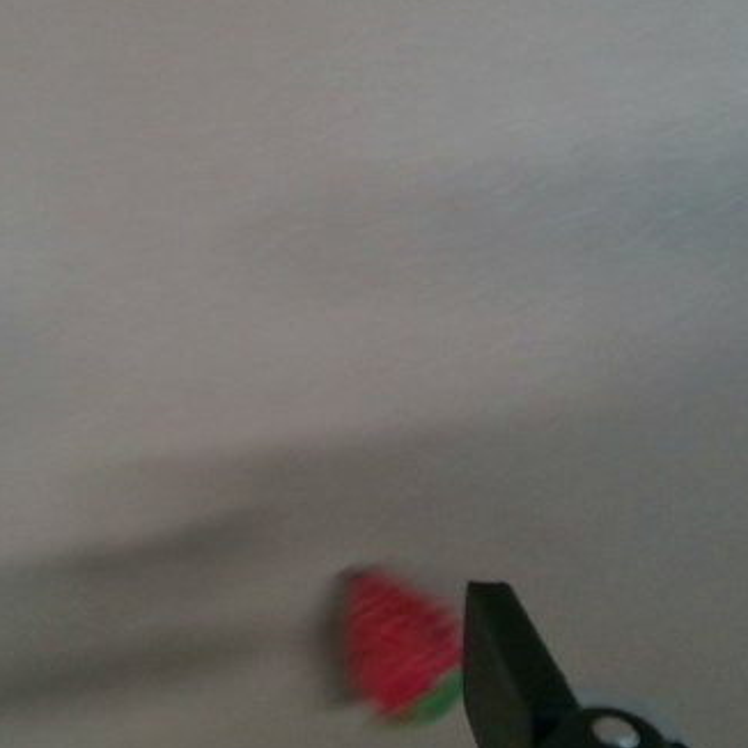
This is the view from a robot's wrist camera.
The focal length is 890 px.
From the end effector fingertips to the red strawberry located at [402, 639] it is 72 millimeters.
